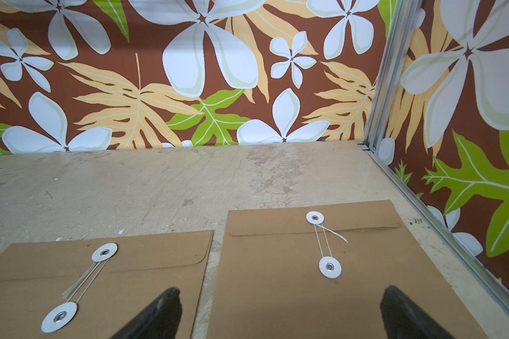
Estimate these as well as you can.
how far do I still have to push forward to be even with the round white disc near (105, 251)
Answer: Moving straight along its axis, the tool tip reaches the level of the round white disc near (105, 251) after 11.5 cm.
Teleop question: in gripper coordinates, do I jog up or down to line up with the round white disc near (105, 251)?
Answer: To aim directly at the round white disc near (105, 251), the end effector must shift, in its own frame, down.
